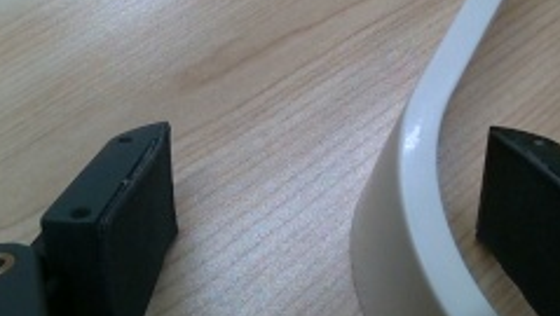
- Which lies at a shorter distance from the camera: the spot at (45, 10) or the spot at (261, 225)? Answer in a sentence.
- Of the spot at (45, 10) and the spot at (261, 225), nearest the camera position is the spot at (261, 225).
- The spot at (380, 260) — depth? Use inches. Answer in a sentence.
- Judging by eye, the spot at (380, 260) is 3 inches from the camera.
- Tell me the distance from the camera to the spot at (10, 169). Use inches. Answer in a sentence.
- The range from the camera to the spot at (10, 169) is 4 inches.
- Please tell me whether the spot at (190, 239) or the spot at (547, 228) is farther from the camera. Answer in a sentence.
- From the camera's viewpoint, the farther of the spot at (190, 239) and the spot at (547, 228) is the spot at (190, 239).
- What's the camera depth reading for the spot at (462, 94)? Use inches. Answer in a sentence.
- The depth of the spot at (462, 94) is 5 inches.
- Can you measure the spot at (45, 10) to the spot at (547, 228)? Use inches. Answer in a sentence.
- The straight-line distance between the spot at (45, 10) and the spot at (547, 228) is 5 inches.
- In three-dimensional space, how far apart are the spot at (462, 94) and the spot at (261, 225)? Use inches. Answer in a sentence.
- The distance of the spot at (462, 94) from the spot at (261, 225) is about 2 inches.
